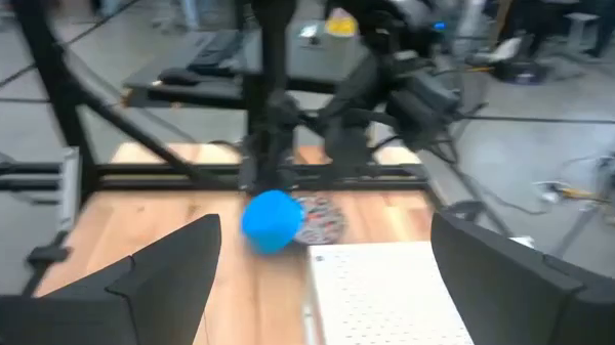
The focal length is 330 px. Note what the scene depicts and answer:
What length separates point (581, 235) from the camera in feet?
6.744

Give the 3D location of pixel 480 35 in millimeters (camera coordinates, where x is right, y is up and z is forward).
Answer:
(2555, 2036, 4944)

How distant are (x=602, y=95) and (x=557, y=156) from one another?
2137 mm

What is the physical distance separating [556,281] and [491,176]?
275.7 centimetres

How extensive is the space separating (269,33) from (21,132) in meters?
2.553

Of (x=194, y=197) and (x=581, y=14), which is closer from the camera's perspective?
(x=194, y=197)

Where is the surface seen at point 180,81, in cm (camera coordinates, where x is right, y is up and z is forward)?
(-37.3, 26.9, 96.1)

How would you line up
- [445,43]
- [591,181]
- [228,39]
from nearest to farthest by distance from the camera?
[228,39]
[591,181]
[445,43]

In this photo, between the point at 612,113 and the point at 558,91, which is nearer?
the point at 612,113

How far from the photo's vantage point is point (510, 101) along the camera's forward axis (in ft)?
12.227

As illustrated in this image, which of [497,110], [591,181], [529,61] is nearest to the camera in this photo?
[591,181]

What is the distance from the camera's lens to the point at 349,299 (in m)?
0.384

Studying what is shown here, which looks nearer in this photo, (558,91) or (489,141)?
(489,141)

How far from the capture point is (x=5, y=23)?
3.761 meters

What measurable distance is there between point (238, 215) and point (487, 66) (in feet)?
15.934

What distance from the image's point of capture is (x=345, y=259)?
42.9 centimetres

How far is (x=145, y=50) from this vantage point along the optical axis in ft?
12.215

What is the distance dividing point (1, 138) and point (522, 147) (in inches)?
155.76

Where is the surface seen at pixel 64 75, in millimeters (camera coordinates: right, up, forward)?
(-398, 159, 523)

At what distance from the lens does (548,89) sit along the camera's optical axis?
13.706 feet

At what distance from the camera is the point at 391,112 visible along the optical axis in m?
0.397

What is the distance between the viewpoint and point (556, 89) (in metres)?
4.197

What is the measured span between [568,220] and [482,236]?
265.5 cm
